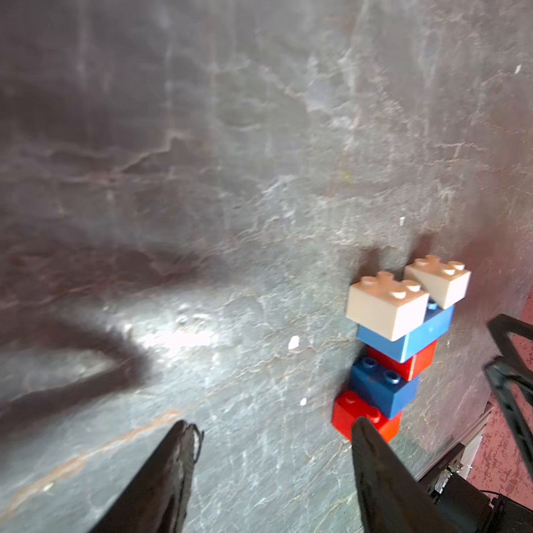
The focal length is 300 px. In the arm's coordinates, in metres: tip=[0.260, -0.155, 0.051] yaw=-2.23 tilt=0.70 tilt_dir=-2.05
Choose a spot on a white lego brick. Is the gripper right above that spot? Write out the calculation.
White lego brick: at (386, 304)
Where the gripper would land: (210, 368)
Offset right in the picture ~ 0.090 m
Offset up in the picture ~ 0.008 m
Picture right, in the arm's axes = (cos(yaw), sin(yaw)) = (cos(-2.23), sin(-2.23)) = (-0.612, -0.790)
Picture up, in the arm's axes = (-sin(yaw), cos(yaw)) = (0.790, -0.612)
Move = offset right * picture right + offset up * picture up = 0.090 * (-0.612, -0.790) + 0.008 * (0.790, -0.612) = (-0.049, -0.076) m
New position = tip + move = (0.260, -0.155) + (-0.049, -0.076) = (0.211, -0.231) m
Length of the move = sqrt((-0.049)**2 + (-0.076)**2) = 0.090 m
Lined up (within 0.02 m)? 0.090 >= 0.02, so no
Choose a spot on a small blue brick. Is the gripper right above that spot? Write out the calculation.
Small blue brick: at (379, 385)
Where the gripper would land: (210, 368)
Offset right in the picture ~ 0.102 m
Offset up in the picture ~ -0.051 m
Picture right, in the arm's axes = (cos(yaw), sin(yaw)) = (cos(-2.23), sin(-2.23)) = (-0.612, -0.790)
Picture up, in the arm's axes = (-sin(yaw), cos(yaw)) = (0.790, -0.612)
Move = offset right * picture right + offset up * picture up = 0.102 * (-0.612, -0.790) + (-0.051) * (0.790, -0.612) = (-0.103, -0.049) m
New position = tip + move = (0.260, -0.155) + (-0.103, -0.049) = (0.157, -0.204) m
Length of the move = sqrt((-0.103)**2 + (-0.049)**2) = 0.114 m
Lined up (within 0.02 m)? 0.114 >= 0.02, so no
